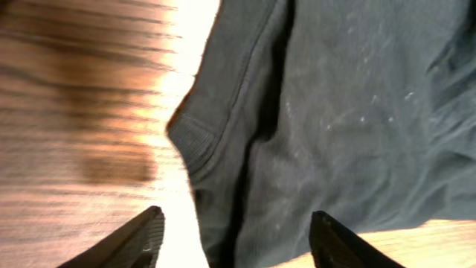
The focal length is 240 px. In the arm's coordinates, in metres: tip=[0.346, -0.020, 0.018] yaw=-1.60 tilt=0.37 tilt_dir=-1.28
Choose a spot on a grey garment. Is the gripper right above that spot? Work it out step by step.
Grey garment: at (324, 123)
Where the gripper would land: (215, 181)
Error right in the image ≈ 0.067 m
Error up in the image ≈ 0.022 m
Image right, in the arm's axes = (cos(yaw), sin(yaw)) = (cos(-1.60), sin(-1.60)) = (-0.029, -1.000)
Image up, in the arm's axes = (-sin(yaw), cos(yaw)) = (1.000, -0.029)
Move = error right * image right + error up * image up = 0.067 * (-0.029, -1.000) + 0.022 * (1.000, -0.029) = (0.020, -0.068) m
Target = tip + move = (0.346, -0.020) + (0.020, -0.068) = (0.366, -0.088) m
Distance to move = sqrt(0.020^2 + (-0.068)^2) = 0.071 m
Lined up (within 0.02 m)? 0.071 >= 0.02, so no
